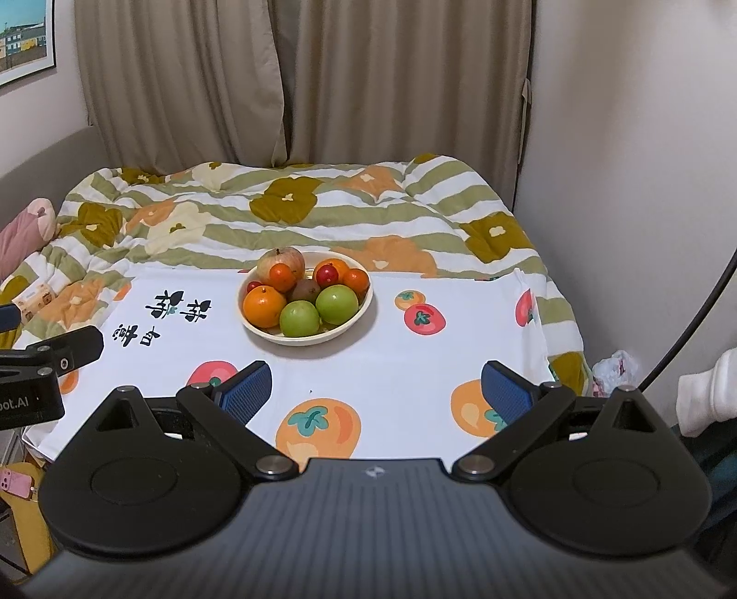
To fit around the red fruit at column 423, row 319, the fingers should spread 2 inches.
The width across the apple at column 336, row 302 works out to 2 inches.
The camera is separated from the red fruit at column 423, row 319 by 19 inches.
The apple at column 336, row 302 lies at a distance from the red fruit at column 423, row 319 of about 5 inches.
